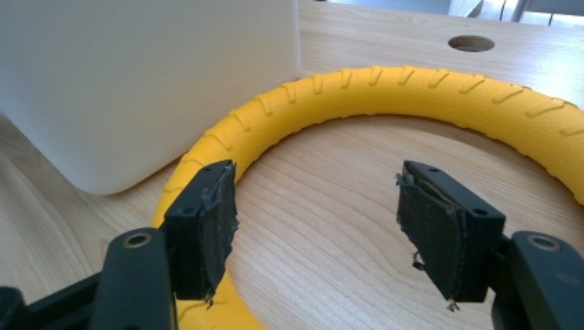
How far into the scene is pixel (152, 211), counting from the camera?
0.224 m from the camera.
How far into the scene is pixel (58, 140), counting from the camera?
0.192 m from the camera.
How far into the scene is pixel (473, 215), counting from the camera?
0.067 m from the camera.
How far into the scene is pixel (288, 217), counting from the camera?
0.205 m from the camera.
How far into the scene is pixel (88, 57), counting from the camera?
0.175 m from the camera.
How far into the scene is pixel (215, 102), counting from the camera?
0.257 m from the camera.
